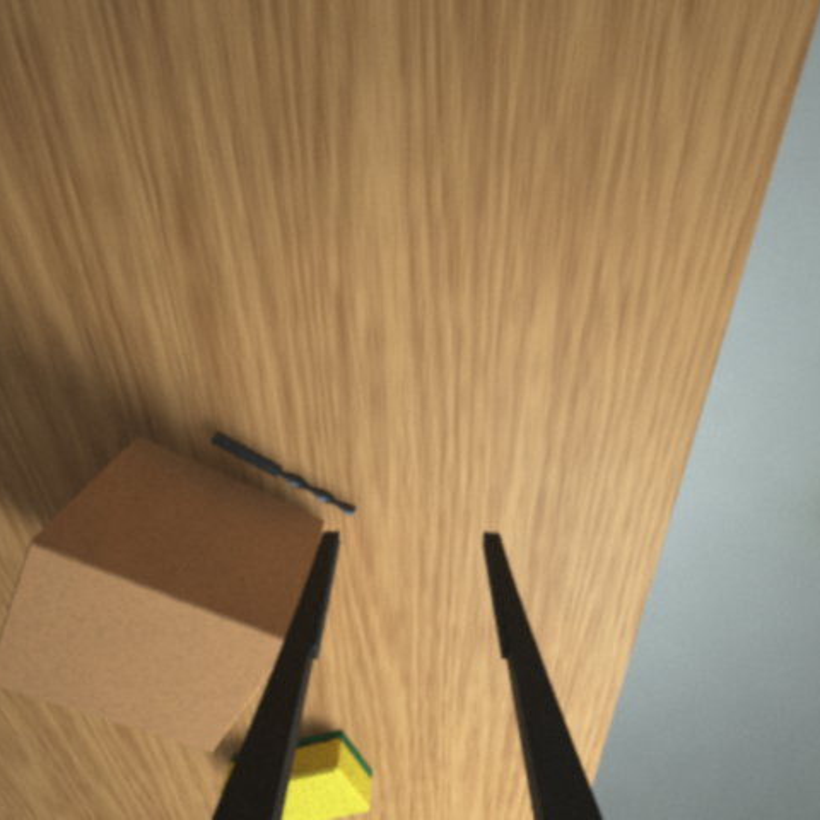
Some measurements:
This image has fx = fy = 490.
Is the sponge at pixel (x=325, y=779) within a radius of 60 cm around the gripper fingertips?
Yes.
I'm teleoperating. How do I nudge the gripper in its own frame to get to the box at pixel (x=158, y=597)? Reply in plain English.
It needs 9.7 cm to the left, 4.7 cm down and 1.9 cm forward.
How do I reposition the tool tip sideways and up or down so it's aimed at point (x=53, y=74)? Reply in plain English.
Move 12.7 cm to the left and 12.7 cm up to align with point (x=53, y=74).
